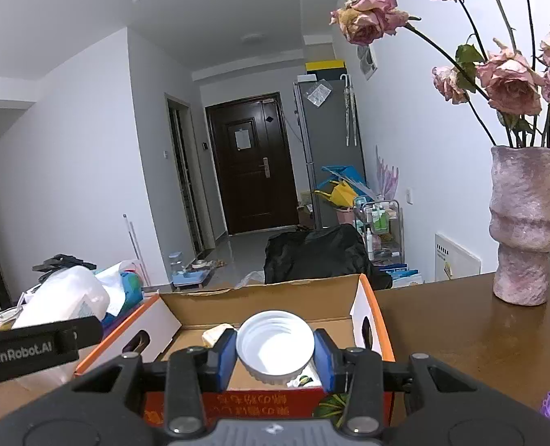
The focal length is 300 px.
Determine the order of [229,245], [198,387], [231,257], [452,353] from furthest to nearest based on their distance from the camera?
[229,245], [231,257], [452,353], [198,387]

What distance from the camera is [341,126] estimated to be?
9.031 ft

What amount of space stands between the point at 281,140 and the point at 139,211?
259.4 centimetres

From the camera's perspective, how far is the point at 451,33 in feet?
2.551

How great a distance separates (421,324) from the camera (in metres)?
0.365

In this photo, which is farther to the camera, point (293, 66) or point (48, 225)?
point (293, 66)

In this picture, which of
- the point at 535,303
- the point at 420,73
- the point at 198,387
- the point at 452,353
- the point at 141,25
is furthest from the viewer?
the point at 141,25

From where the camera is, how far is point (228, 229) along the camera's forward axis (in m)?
4.806

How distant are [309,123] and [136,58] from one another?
1.845m

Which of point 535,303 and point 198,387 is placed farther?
point 535,303

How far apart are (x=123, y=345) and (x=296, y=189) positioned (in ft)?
14.301

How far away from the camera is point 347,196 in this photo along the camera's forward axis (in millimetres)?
2450

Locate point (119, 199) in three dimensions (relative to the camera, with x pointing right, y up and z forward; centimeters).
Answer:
(-142.3, 25.3, 253.7)

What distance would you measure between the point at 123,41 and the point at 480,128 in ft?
9.626

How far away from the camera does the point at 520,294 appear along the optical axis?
335 millimetres

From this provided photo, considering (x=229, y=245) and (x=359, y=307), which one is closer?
(x=359, y=307)

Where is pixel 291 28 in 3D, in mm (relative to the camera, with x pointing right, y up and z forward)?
(197, 2449, 3211)

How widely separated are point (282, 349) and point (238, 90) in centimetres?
475.1

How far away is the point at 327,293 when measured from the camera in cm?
41.6

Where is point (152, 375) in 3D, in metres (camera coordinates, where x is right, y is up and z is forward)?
(-0.041, -0.049, 0.084)

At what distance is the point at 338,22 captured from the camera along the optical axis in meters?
0.255

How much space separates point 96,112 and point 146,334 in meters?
2.808

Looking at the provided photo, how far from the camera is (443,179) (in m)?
1.158
